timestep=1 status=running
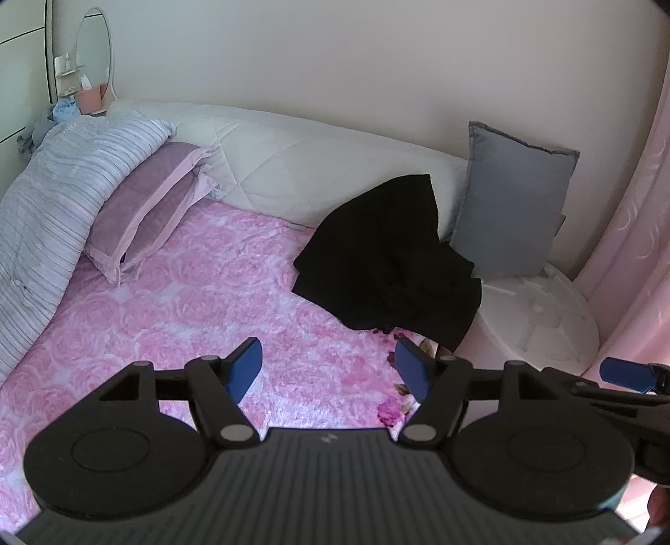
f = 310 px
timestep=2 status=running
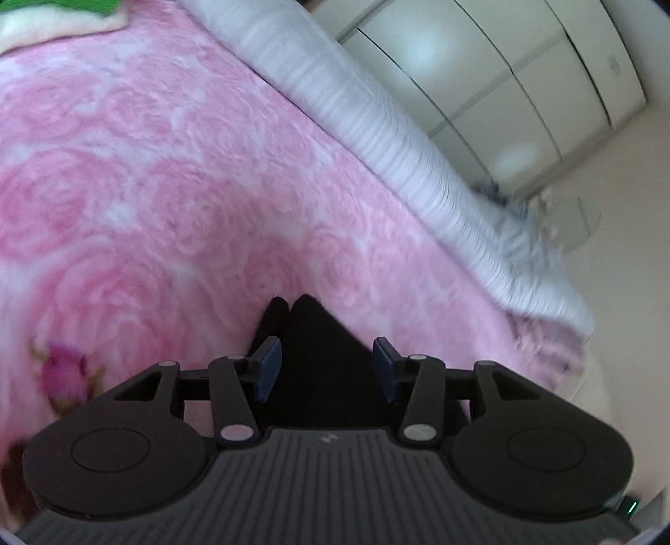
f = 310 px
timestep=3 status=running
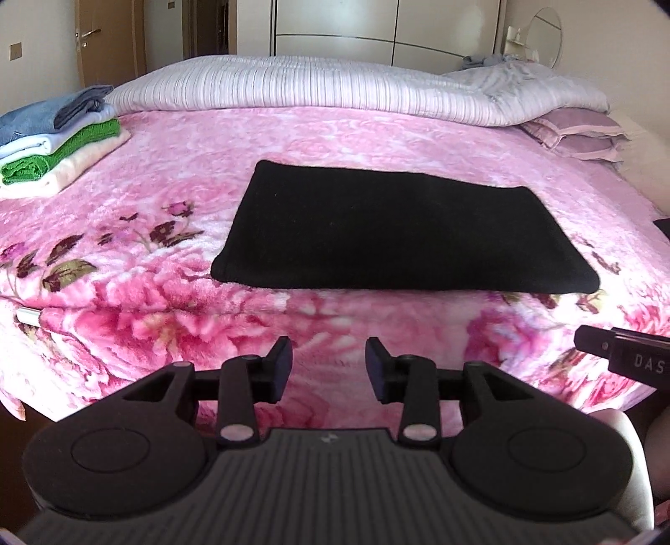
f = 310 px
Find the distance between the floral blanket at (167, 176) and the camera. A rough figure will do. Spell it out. forty-seven centimetres
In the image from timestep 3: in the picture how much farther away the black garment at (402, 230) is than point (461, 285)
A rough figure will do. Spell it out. five centimetres
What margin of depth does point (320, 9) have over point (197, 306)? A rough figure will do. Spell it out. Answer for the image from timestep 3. one hundred forty-two centimetres
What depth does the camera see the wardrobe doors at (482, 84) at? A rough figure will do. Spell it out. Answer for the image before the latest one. one hundred sixty-seven centimetres
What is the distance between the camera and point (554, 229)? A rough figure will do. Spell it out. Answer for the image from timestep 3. thirty-five centimetres
